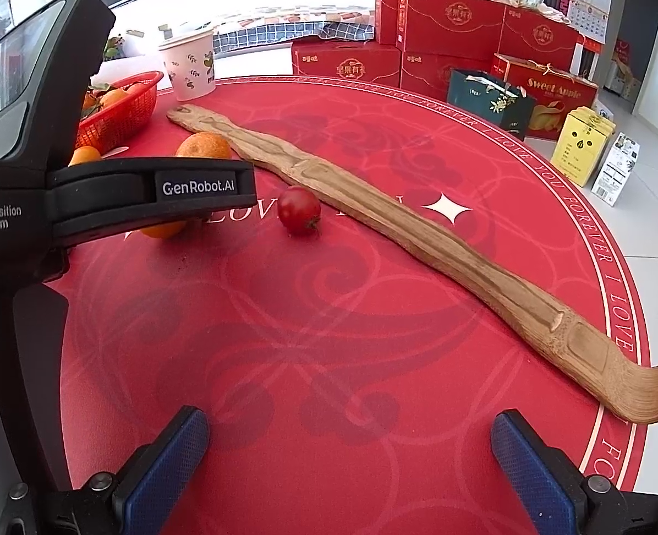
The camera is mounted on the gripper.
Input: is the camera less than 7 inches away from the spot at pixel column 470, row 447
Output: yes
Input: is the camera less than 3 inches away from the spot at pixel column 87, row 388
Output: no
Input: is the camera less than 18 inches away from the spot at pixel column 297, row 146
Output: yes
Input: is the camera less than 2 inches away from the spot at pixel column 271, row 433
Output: no
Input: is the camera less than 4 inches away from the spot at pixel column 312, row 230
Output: no
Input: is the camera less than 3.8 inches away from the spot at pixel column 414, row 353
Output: no
